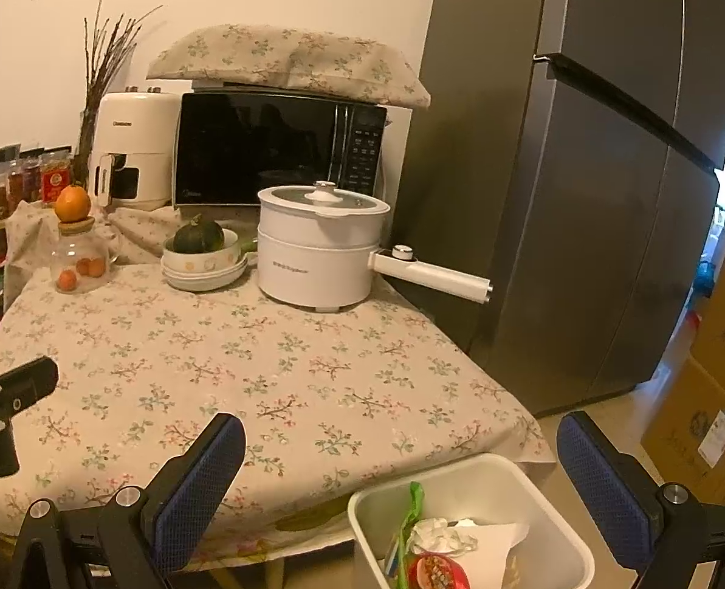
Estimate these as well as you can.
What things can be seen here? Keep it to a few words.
Pot, microwave, bowls, glass jar, fridge, bin
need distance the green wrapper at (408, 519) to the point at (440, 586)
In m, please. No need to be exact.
0.09 meters
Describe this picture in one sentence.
A gripper faces a table with a floral cloth that holds a white electric pot, a microwave and some bowls, with a grey fridge to the right and a white bin in front.
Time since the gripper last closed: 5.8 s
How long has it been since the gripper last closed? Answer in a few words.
5.8 s
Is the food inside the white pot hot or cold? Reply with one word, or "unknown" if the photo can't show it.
Unknown
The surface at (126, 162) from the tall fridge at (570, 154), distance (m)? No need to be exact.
0.93 meters
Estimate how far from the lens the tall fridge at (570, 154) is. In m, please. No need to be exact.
0.56 meters
